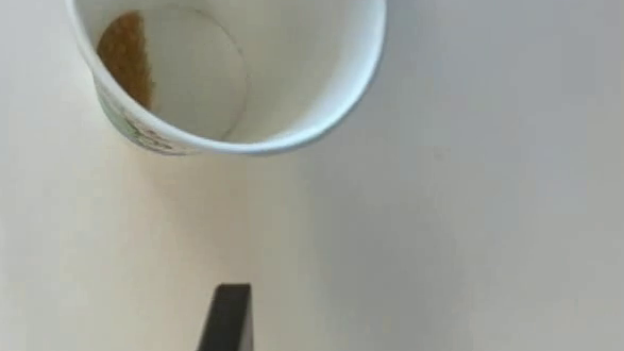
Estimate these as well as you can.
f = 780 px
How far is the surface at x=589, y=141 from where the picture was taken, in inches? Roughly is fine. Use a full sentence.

The surface at x=589, y=141 has a depth from the camera of 15 in.

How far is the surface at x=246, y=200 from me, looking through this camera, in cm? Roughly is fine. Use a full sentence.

Along the camera's viewing axis, the surface at x=246, y=200 is 33 cm out.

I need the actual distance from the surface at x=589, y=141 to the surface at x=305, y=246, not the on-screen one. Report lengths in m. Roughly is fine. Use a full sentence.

A straight line from the surface at x=589, y=141 to the surface at x=305, y=246 would be 0.16 m long.

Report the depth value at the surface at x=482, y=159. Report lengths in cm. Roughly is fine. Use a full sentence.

From the viewpoint of this photo, the surface at x=482, y=159 is 37 cm away.

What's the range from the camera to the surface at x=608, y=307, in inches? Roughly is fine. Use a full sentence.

Seen from the camera, the surface at x=608, y=307 lies at a depth of 15 in.

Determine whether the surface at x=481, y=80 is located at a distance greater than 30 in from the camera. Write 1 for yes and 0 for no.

0

